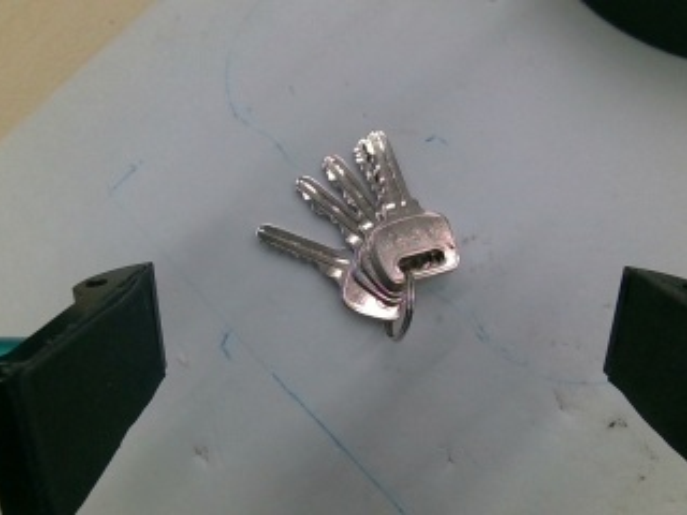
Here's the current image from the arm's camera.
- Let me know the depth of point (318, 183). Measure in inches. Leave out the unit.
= 6.0
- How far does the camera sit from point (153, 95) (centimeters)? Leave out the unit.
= 16.5
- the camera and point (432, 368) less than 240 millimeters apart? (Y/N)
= Y
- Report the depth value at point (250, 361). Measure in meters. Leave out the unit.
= 0.143
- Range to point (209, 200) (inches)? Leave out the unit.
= 6.1
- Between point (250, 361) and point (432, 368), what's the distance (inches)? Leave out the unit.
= 2.2
